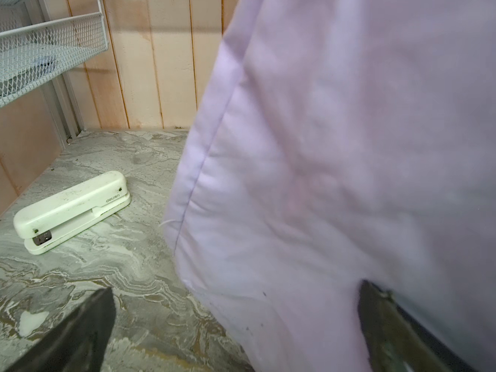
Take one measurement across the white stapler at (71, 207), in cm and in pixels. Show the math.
Actual size ≈ 4.5 cm
Edge pixels: (63, 190), (83, 230)
Size in pixels = √((83 - 63)² + (230 - 190)²) = 45 px
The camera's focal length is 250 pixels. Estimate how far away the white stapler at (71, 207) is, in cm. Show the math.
Depth = focal length × actual size / size in pixels = 250 × 4.5 / 45 = 25.0 cm
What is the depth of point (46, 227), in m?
0.241
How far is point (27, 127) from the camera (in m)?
0.395
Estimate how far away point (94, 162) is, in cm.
37.3
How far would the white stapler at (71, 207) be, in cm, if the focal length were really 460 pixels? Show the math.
Depth = focal length × actual size / size in pixels = 460 × 4.5 / 45 = 46.0 cm
